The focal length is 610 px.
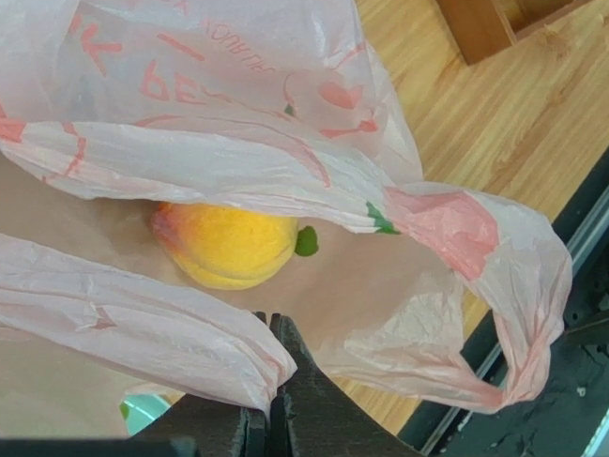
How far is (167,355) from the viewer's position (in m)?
0.099

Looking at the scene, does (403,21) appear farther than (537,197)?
No

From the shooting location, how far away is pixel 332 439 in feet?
0.251

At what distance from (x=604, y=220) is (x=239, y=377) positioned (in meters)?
0.552

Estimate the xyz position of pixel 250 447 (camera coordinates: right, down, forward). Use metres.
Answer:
(-0.007, 0.027, 0.073)

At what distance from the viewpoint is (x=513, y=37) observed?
18.87 inches

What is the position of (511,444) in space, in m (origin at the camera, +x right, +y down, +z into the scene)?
(0.166, 0.174, 0.491)

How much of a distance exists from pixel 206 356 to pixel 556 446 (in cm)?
49.7

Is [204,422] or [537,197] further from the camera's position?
[537,197]

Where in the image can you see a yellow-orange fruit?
(224,243)

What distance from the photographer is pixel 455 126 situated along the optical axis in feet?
1.661

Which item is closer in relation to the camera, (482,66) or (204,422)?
(204,422)

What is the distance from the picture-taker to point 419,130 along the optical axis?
1.603ft

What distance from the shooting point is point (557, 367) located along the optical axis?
521 millimetres

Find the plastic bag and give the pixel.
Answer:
(199, 80)

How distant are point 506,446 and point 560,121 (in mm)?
290

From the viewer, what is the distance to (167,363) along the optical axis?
0.324 ft

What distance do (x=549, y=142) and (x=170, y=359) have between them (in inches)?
20.70

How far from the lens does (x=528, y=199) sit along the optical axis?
1.763 ft
